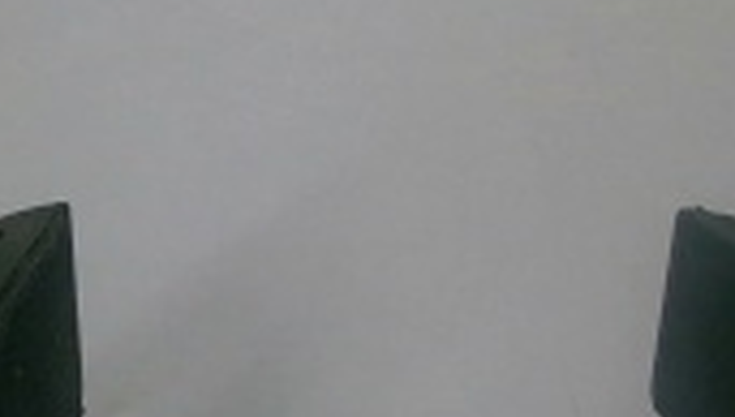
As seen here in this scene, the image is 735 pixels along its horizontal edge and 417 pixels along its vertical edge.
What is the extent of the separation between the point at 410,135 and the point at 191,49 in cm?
5.0

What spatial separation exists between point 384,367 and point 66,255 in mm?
83

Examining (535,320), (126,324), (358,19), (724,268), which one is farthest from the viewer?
(358,19)

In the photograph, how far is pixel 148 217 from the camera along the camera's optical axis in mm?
171

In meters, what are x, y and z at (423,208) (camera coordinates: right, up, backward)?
(0.011, 0.000, -0.193)

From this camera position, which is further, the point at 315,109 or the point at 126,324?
the point at 315,109

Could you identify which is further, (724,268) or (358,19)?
(358,19)

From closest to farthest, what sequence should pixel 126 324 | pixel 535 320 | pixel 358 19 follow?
pixel 126 324, pixel 535 320, pixel 358 19

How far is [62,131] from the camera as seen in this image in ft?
0.574

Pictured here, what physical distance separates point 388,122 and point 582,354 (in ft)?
0.203

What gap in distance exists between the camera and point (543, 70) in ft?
0.735

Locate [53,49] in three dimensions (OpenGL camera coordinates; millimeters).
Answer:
(-63, 32, -184)

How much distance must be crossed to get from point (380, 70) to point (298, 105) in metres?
0.023

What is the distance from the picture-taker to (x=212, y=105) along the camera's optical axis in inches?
7.44

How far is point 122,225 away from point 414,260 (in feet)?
0.187

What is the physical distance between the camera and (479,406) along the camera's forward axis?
0.173m

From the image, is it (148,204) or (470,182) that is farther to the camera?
(470,182)

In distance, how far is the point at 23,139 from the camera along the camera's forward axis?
17.1 centimetres

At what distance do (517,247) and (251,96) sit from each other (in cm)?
6.3

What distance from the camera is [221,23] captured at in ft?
0.659

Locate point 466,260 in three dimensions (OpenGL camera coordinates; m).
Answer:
(0.019, -0.010, -0.189)

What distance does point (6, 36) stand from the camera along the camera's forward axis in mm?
182

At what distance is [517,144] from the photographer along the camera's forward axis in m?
0.210
